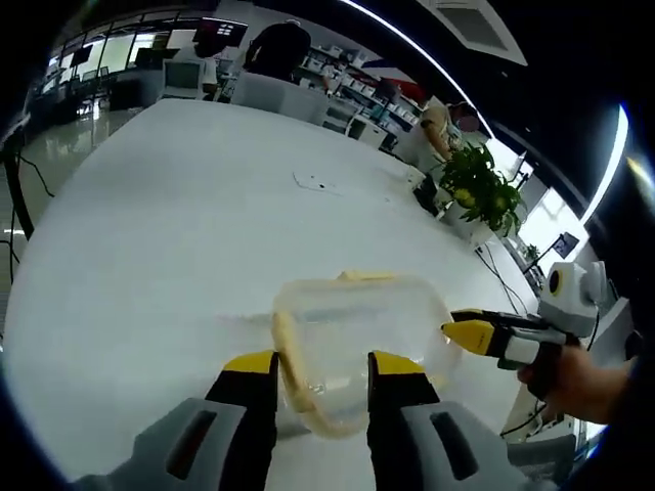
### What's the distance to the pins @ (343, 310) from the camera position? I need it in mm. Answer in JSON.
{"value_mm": null}

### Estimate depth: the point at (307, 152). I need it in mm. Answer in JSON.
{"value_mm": 526}

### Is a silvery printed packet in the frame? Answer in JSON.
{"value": false}

